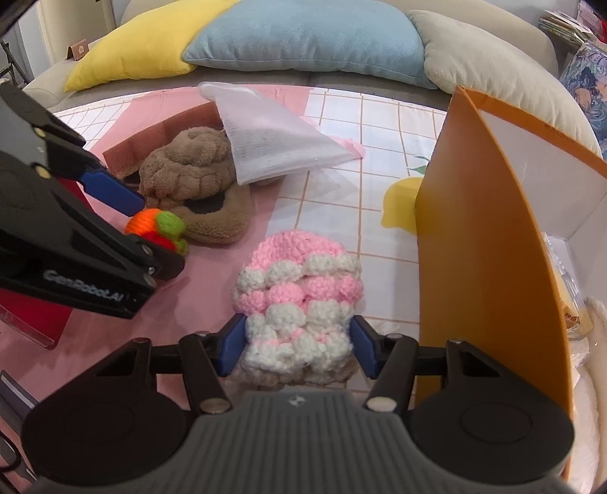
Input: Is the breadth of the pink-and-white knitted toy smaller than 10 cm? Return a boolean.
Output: true
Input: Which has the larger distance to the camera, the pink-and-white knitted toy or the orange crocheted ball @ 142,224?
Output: the orange crocheted ball
